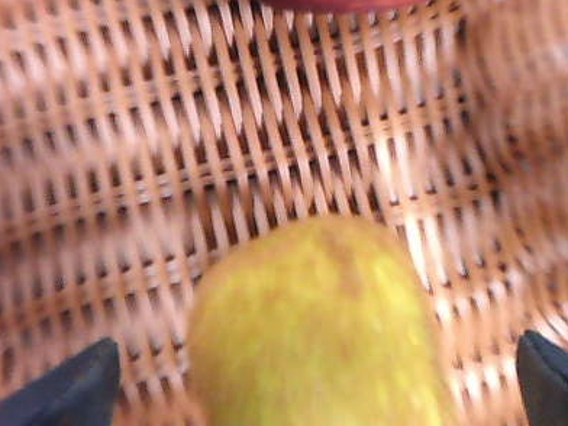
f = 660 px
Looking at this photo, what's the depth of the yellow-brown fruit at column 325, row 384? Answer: approximately 4.6 in
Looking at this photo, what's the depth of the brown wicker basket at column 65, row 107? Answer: approximately 6.5 in
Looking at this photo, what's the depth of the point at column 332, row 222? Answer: approximately 5.3 in
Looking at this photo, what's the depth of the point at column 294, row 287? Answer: approximately 4.8 in
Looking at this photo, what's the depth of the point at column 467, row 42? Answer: approximately 6.5 in
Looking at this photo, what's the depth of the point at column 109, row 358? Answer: approximately 4.7 in
